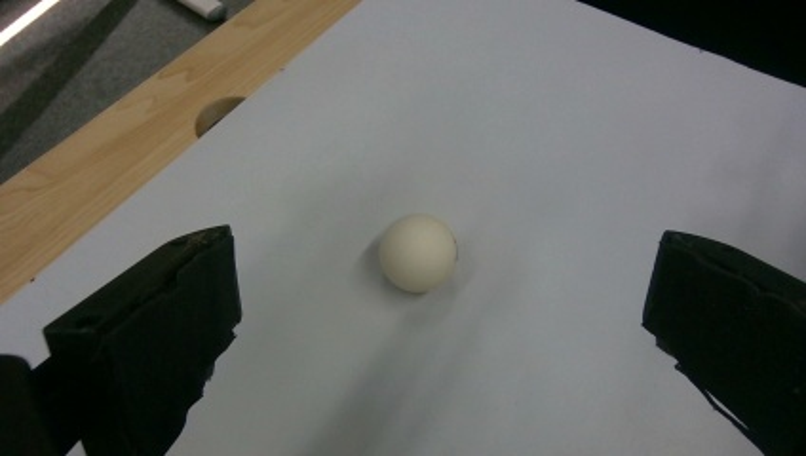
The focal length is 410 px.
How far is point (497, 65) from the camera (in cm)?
31.0
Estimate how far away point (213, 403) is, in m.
0.198
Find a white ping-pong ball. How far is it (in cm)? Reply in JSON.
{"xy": [419, 242], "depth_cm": 19.8}
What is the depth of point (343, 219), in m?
0.246
